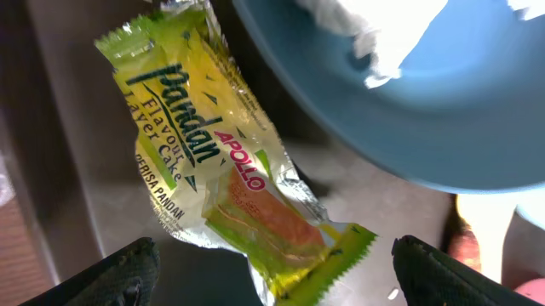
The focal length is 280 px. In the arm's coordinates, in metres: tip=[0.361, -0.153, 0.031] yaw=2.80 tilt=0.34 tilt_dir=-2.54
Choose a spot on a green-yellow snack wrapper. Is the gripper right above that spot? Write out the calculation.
Green-yellow snack wrapper: pixel (235, 204)
Where the gripper would land: (270, 247)
Offset right in the image ~ -0.011 m
Offset up in the image ~ 0.011 m
Image right, in the arm's axes = (cos(yaw), sin(yaw)) = (cos(2.80), sin(2.80)) = (-0.942, 0.335)
Image up, in the arm's axes = (-sin(yaw), cos(yaw)) = (-0.335, -0.942)
Move = offset right * image right + offset up * image up = -0.011 * (-0.942, 0.335) + 0.011 * (-0.335, -0.942) = (0.007, -0.014) m
Goal = tip + move = (0.361, -0.153) + (0.007, -0.014) = (0.368, -0.167) m
Length of the move = sqrt(0.007**2 + (-0.014)**2) = 0.016 m
Lined up (within 0.02 m)? 0.016 < 0.02, so yes
